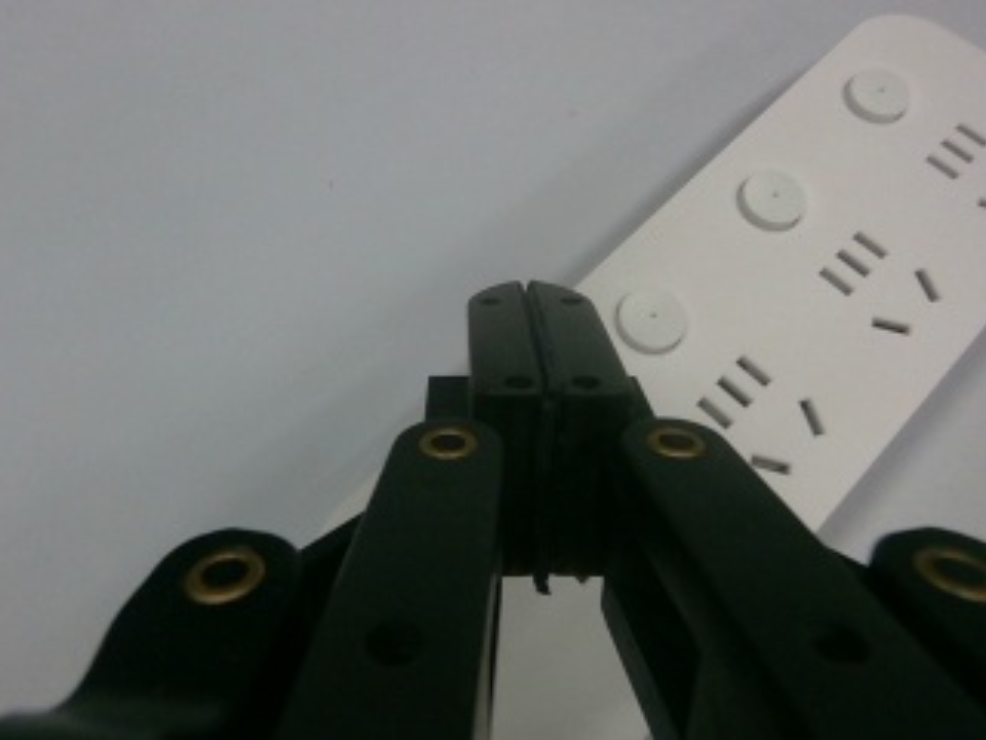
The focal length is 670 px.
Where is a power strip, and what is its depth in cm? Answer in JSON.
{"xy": [796, 297], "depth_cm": 14.7}
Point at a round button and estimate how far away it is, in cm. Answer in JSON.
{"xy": [873, 87], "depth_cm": 16.3}
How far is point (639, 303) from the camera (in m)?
0.146
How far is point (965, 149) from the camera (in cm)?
15.9
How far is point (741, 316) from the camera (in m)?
0.146
